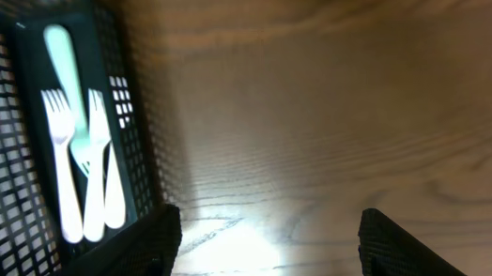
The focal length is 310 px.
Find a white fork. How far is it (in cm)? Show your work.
Pixel: (60, 119)
Endpoints: (55, 90), (77, 242)
Size in the image = sqrt((77 - 55)^2 + (242 - 90)^2) = 154 px
True size ≈ 15.7 cm
Depth = focal length * true size / size in the image = 310 * 15.7 / 154 = 31.6 cm
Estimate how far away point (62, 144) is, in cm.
30.2
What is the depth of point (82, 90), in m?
0.301
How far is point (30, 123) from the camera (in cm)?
30.0
